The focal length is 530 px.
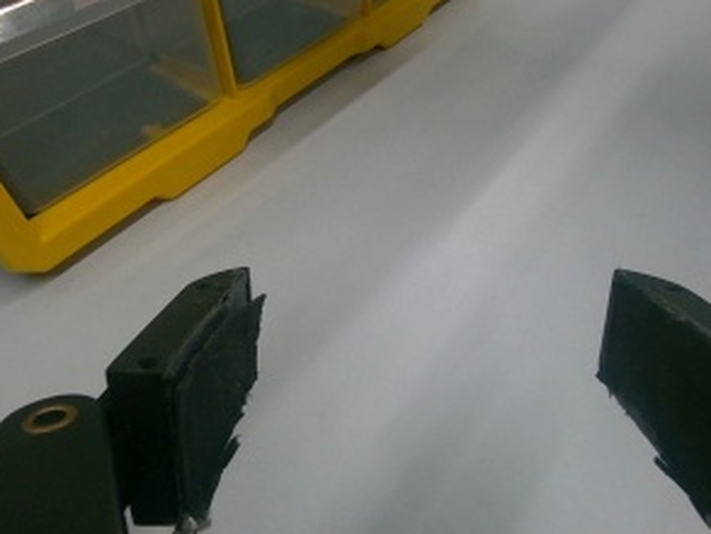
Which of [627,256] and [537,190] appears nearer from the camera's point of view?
[627,256]

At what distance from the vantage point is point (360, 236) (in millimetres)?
257

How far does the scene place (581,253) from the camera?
24.5cm

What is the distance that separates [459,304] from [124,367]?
178 mm

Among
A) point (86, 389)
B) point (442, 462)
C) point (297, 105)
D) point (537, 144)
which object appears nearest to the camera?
point (442, 462)

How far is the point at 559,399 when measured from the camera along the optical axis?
19.8cm

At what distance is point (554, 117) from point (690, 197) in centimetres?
9.1

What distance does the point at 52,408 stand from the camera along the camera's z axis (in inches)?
2.66

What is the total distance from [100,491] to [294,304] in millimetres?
179

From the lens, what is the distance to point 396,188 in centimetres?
27.8

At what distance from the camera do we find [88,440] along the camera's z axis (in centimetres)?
6.1

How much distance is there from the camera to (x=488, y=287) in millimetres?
234

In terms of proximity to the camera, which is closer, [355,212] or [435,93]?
[355,212]

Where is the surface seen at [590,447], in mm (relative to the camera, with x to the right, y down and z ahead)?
(86, 66, 186)

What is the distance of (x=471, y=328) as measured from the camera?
0.725 feet

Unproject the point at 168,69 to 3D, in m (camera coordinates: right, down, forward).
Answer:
(-0.086, -0.092, 0.248)

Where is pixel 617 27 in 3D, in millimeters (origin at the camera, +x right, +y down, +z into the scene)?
(199, -182, 388)

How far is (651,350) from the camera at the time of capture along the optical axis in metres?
0.084

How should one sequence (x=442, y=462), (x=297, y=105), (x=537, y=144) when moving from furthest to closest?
(x=297, y=105), (x=537, y=144), (x=442, y=462)

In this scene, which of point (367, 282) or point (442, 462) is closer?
point (442, 462)

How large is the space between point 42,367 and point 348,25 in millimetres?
257

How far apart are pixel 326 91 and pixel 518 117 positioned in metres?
0.121

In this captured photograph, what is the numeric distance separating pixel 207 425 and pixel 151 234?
0.673 feet
